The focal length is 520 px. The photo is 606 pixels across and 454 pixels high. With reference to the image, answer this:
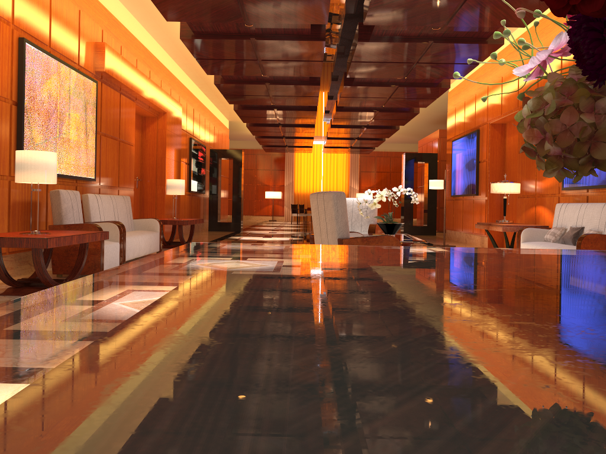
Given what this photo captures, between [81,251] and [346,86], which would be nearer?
[81,251]

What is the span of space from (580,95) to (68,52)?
24.0ft

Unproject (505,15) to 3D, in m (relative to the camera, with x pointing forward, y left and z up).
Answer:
(6.59, -2.55, 2.40)

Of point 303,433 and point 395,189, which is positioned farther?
point 395,189

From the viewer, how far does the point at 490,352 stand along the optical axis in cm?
34

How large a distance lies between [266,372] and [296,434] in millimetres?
78

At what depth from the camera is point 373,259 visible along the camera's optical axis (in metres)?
0.93

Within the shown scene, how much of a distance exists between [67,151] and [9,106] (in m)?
1.29

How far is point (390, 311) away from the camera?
1.52 feet

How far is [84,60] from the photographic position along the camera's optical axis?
7277mm

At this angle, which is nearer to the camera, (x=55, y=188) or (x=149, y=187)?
(x=55, y=188)

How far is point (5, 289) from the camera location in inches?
192

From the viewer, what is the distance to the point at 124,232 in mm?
6763

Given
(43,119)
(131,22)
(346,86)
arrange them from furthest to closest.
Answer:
(346,86) > (131,22) > (43,119)

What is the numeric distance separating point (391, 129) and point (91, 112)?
10.8 metres

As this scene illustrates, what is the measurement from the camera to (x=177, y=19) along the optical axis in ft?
22.8

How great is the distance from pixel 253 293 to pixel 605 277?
51 cm

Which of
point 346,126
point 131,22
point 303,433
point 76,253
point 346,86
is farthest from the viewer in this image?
point 346,126

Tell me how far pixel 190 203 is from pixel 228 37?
7.12 m

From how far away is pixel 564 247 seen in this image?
6.33 metres

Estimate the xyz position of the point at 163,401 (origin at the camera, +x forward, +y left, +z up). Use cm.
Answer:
(24, 7, -9)

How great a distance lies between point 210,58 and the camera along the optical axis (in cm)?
880

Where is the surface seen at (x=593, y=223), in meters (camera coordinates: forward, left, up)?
(6.34, -3.52, -0.21)
